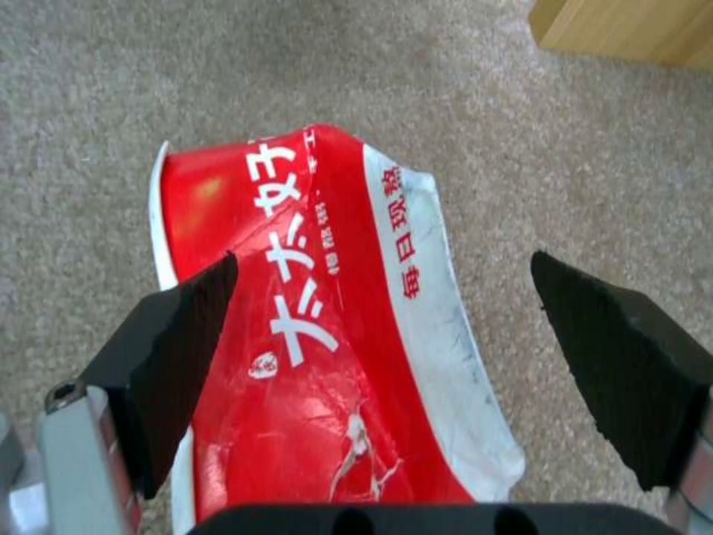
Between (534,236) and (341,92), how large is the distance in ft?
0.431

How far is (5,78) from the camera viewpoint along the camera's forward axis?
0.169m

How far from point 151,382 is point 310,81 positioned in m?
0.168

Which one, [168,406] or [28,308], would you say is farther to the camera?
[28,308]

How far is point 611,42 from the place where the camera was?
27.9 centimetres

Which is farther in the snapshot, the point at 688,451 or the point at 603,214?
the point at 603,214

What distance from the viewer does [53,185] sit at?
0.159 m

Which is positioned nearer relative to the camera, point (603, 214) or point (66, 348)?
point (66, 348)

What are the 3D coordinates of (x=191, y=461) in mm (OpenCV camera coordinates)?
(-55, 48, 116)

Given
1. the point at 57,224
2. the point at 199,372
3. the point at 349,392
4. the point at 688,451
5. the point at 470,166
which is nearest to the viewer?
the point at 688,451

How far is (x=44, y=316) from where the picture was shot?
0.143m

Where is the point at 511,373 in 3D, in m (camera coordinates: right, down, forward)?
(0.077, 0.042, 0.182)

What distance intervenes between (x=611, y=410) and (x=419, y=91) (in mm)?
178

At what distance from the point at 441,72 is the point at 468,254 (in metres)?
0.100

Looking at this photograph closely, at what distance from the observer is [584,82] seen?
0.272 m

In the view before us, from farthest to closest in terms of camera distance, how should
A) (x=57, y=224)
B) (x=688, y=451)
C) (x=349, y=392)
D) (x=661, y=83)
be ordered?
(x=661, y=83) > (x=57, y=224) > (x=349, y=392) > (x=688, y=451)

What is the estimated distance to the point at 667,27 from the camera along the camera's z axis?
0.275 m

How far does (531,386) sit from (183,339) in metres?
0.164

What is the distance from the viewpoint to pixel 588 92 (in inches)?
10.60

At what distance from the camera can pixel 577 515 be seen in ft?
0.164

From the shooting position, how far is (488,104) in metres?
0.240

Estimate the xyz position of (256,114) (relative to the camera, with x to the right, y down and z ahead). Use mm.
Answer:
(-56, -61, 195)

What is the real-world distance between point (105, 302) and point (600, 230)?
0.894ft
